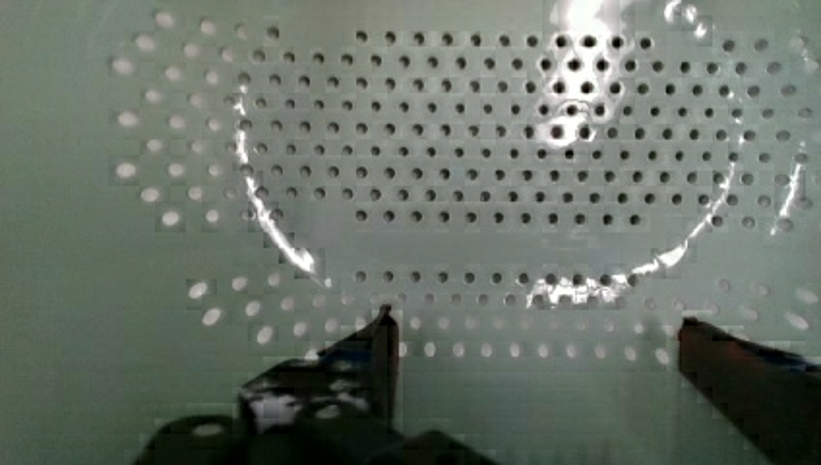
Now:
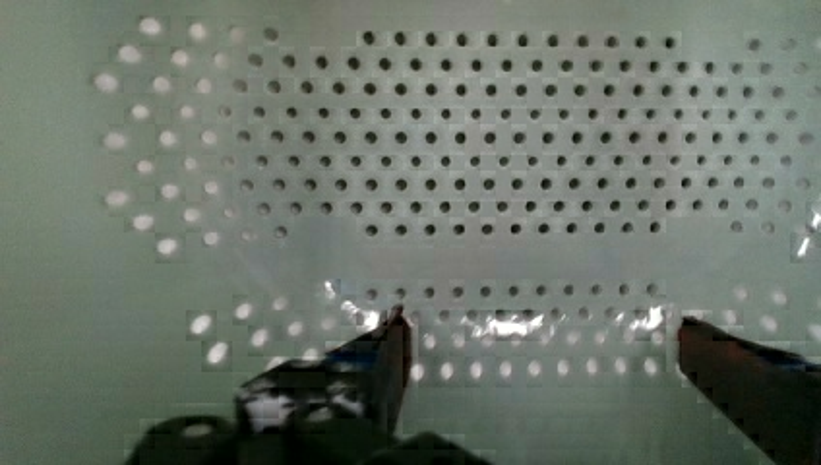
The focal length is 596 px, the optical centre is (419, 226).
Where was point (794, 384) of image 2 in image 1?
on the gripper
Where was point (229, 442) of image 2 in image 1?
on the gripper
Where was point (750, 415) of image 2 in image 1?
on the gripper
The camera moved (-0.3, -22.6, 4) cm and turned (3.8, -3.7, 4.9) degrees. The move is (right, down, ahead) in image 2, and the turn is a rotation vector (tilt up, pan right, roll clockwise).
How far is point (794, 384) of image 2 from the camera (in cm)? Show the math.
Same point in image 1: it moves with the camera, so can't triangulate
Estimated depth ~ 12.1 cm
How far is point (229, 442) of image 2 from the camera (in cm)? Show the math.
Same point in image 1: it moves with the camera, so can't triangulate
Estimated depth ~ 9.3 cm
